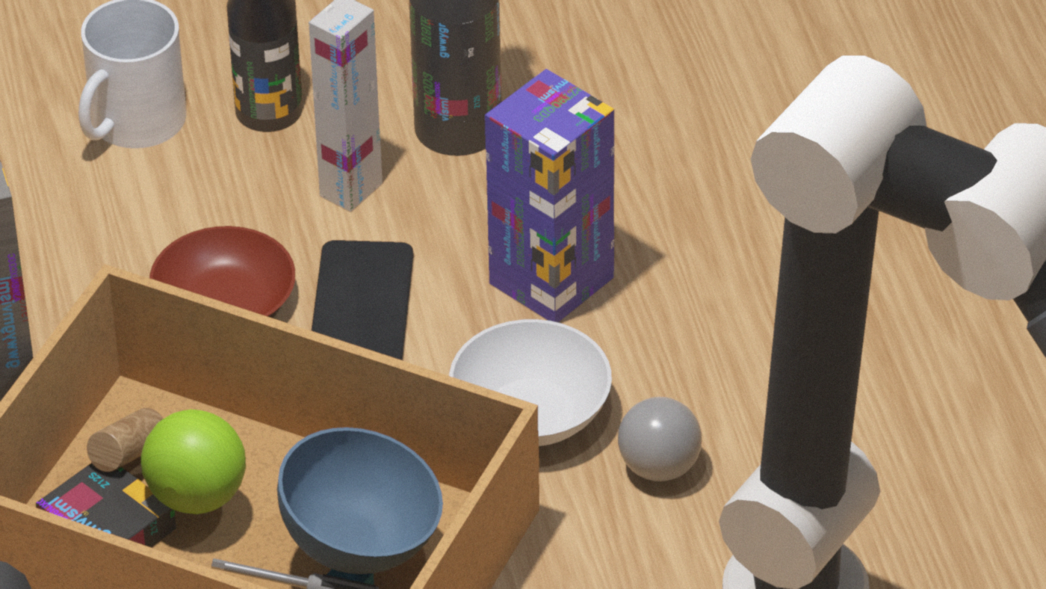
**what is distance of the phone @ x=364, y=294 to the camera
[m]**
~3.51 m

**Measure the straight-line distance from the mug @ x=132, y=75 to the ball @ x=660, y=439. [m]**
~0.59 m

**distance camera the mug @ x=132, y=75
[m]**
~3.59 m

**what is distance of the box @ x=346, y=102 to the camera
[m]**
~3.50 m

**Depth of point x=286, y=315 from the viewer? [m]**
~3.50 m

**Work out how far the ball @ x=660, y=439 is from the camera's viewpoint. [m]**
~3.32 m

